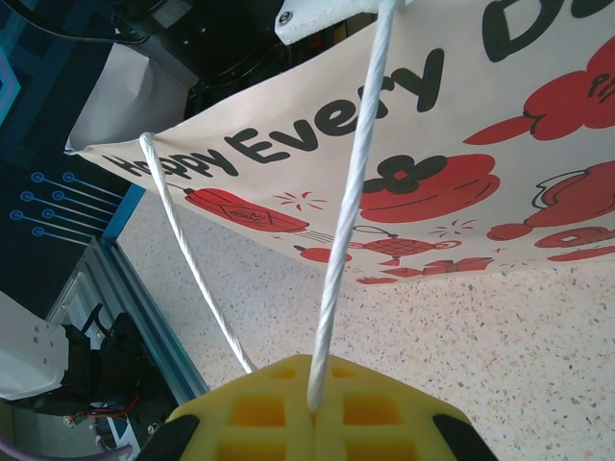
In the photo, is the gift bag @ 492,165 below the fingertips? No.
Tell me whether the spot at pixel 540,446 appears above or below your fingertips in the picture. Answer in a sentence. In the picture, the spot at pixel 540,446 is below the fingertips.
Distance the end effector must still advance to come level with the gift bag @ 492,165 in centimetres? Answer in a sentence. That'd be 5.4 centimeters.
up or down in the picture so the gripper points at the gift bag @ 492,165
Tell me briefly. Up, in the image.
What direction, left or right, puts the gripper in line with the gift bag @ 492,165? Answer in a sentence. It's right for the gift bag @ 492,165.
